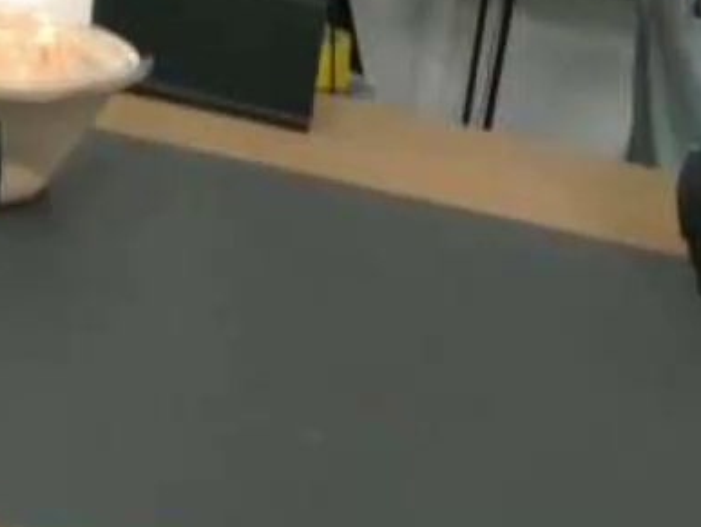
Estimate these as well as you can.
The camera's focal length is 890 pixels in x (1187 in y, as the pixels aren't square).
(1) I'm trying to tell which is farther from the camera, pixel (211, 183) or pixel (426, 446).
Solution: pixel (211, 183)
(2) I'm trying to tell which is farther from the camera, pixel (585, 520) or pixel (58, 460).
Solution: pixel (585, 520)
(3) I'm trying to tell which is farther from the camera, pixel (654, 292) or pixel (165, 466).
Solution: pixel (654, 292)
(4) Pixel (585, 520) is how far from pixel (426, 446)? (Unit: metres) Number only.
Solution: 0.065
(5) Estimate the camera's range to pixel (102, 442). (Unit: metres) Number only.
Solution: 0.329
